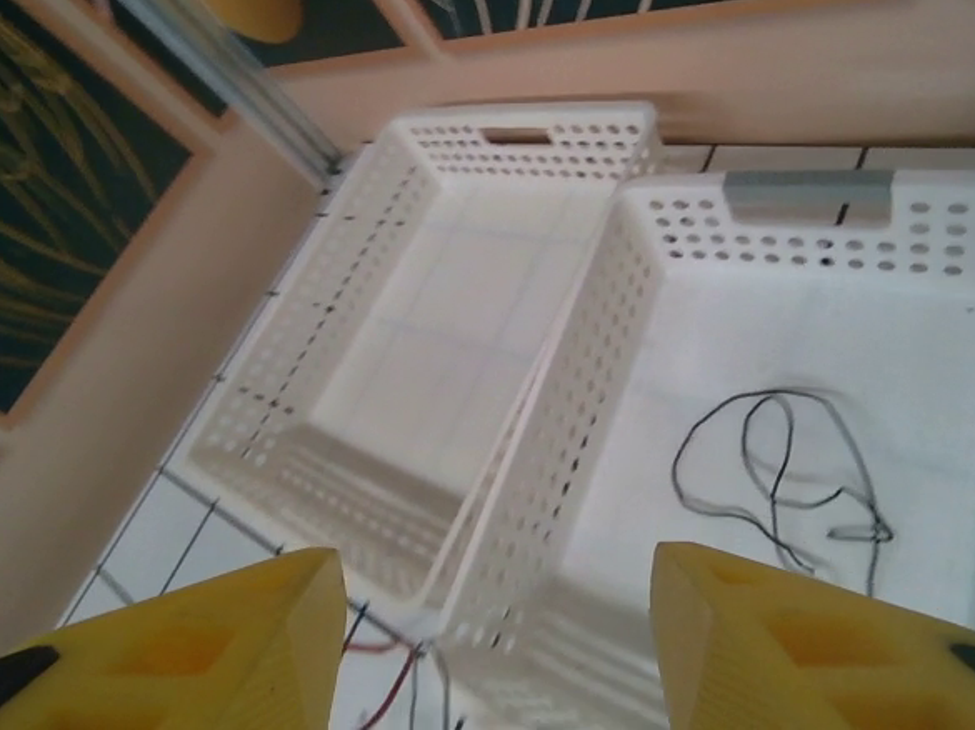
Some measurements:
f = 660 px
fingertips—the white basket at pixel (880,312) distance?
=> Approximately 34.4cm
